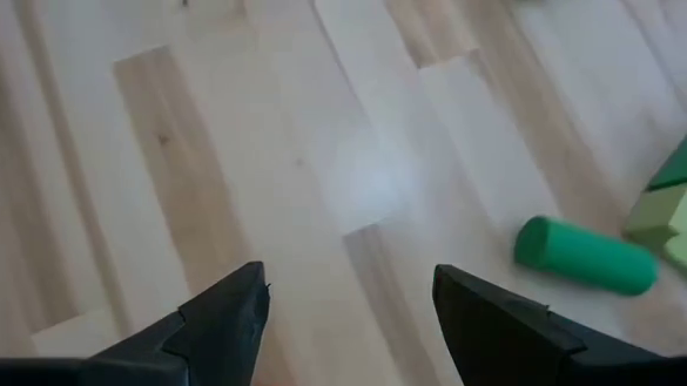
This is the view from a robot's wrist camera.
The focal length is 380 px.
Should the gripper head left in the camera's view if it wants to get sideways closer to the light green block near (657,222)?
no
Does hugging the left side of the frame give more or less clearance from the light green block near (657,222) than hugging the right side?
more
